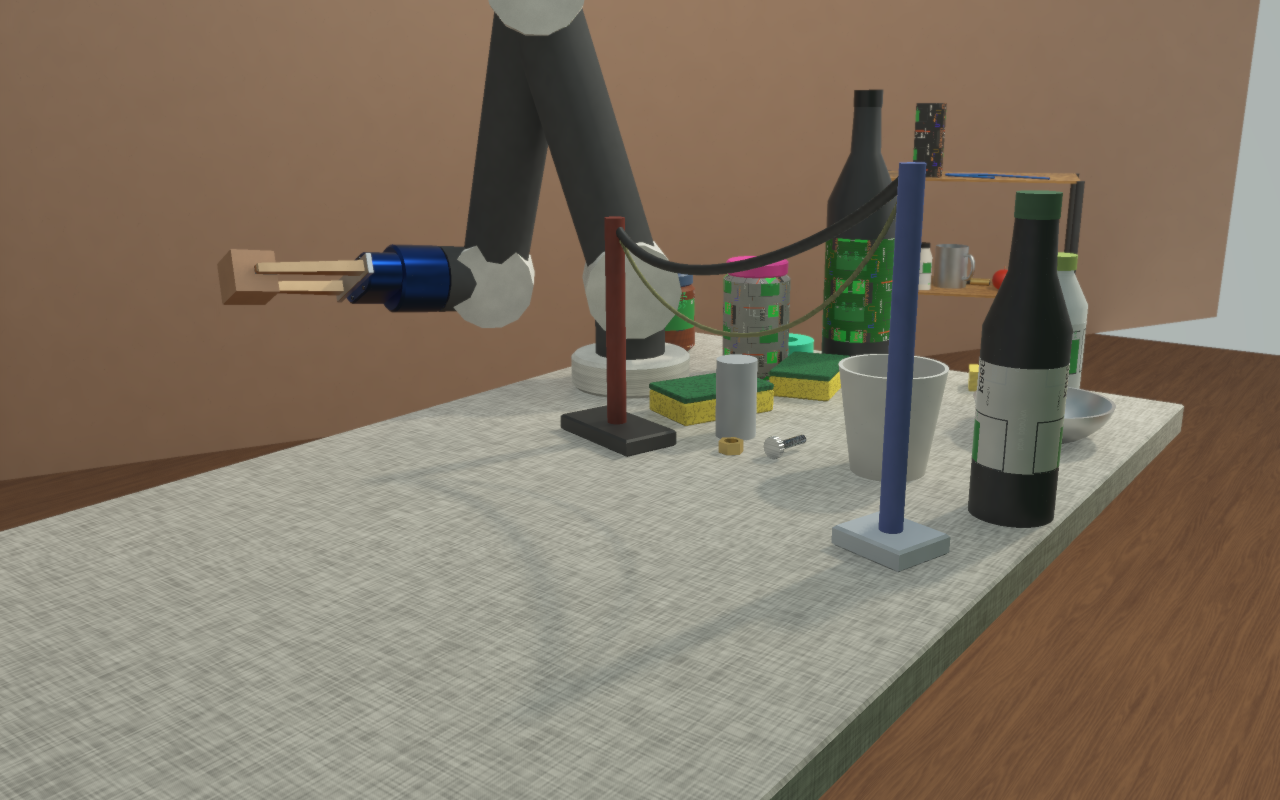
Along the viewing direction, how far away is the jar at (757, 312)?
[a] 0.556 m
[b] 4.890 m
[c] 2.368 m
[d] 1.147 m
d

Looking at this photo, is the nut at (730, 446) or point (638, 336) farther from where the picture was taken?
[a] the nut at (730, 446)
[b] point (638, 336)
b

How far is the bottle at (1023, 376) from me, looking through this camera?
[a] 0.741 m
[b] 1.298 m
a

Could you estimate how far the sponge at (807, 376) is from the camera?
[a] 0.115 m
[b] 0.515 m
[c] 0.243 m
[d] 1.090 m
d

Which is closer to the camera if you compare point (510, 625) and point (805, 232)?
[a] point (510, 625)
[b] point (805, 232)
a

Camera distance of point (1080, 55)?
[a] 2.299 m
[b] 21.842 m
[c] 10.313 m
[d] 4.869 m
d

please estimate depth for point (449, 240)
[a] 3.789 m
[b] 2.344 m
a

